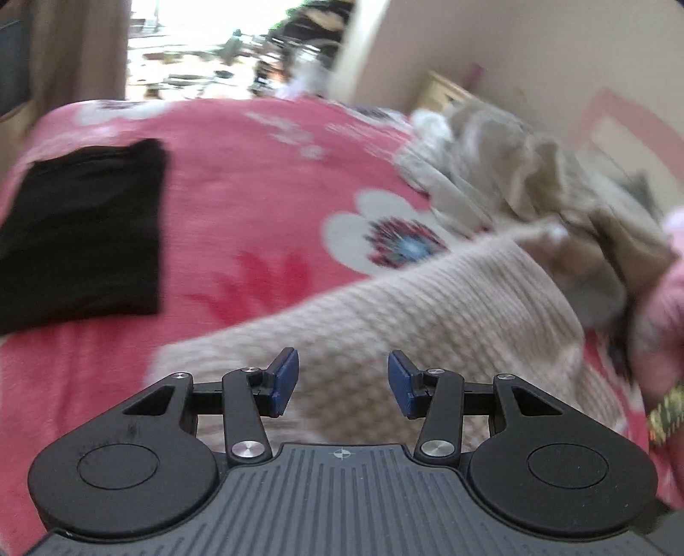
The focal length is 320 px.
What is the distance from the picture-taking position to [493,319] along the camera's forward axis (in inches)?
10.88

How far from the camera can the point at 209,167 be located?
0.390m

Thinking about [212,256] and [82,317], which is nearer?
[82,317]

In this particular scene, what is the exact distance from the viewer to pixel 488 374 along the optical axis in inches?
9.55

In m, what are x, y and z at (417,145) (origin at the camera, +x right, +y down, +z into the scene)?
(0.149, -0.274, 0.583)

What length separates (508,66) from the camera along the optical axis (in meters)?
1.320

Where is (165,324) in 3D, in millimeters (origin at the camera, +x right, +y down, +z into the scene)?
(-148, 34, 237)

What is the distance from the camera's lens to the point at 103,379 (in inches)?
7.33

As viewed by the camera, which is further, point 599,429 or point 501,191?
point 501,191

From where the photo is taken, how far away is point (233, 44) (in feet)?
5.057

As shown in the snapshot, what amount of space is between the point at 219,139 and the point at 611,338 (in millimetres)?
769

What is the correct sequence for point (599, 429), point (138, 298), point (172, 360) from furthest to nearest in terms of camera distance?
point (138, 298)
point (172, 360)
point (599, 429)

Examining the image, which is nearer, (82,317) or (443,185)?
(82,317)

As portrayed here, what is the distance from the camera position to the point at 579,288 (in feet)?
1.399

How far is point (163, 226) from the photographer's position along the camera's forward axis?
0.997 feet

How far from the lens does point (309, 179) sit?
0.439 meters

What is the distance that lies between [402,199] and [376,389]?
0.348m

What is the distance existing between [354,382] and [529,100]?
180.7 cm

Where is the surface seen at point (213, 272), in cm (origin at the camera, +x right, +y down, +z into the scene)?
(-12.3, -1.0, 29.1)

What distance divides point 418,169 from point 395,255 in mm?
226

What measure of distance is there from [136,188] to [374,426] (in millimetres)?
341

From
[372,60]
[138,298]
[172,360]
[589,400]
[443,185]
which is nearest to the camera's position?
[172,360]

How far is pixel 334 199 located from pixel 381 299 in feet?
0.715
